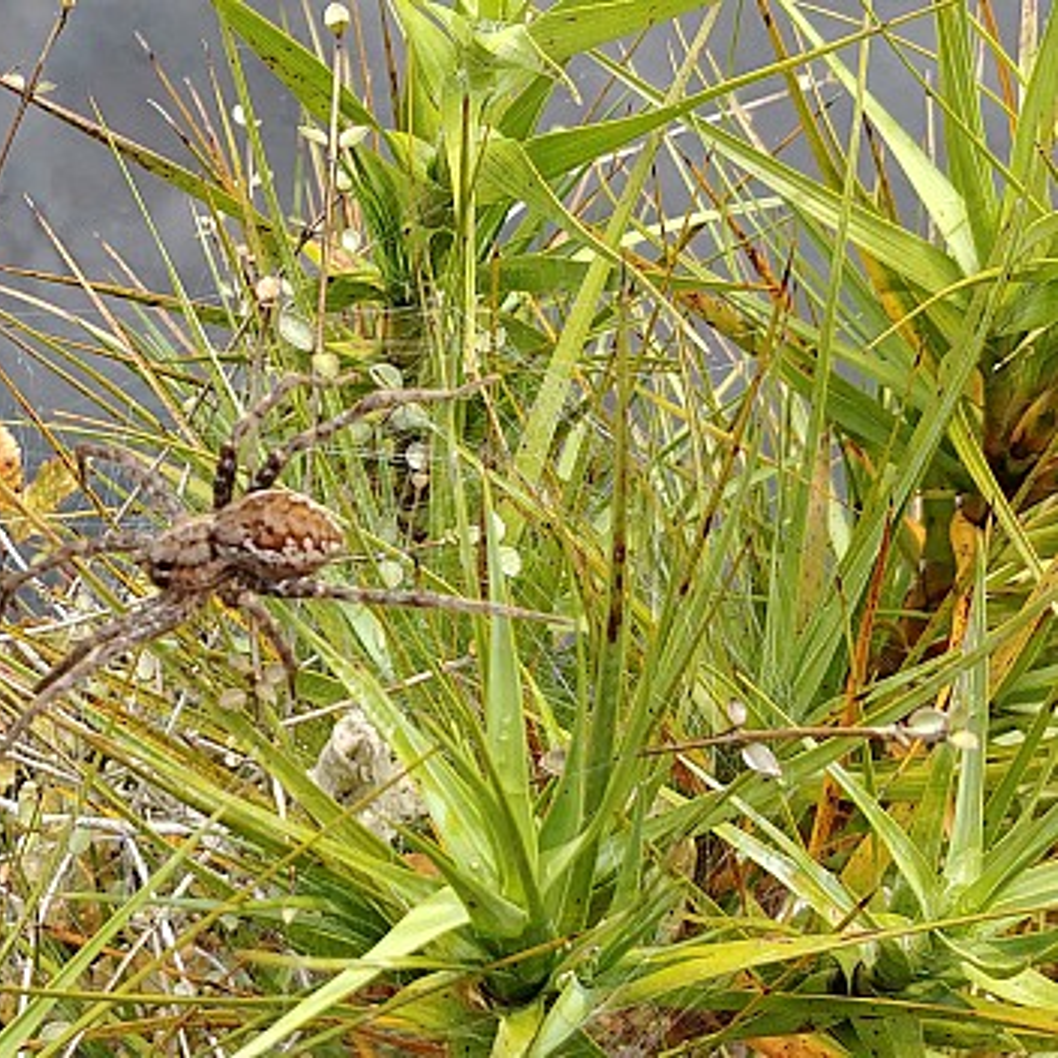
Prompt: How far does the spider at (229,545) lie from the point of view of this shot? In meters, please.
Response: 0.264 m

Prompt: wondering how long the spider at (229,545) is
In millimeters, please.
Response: 62 mm

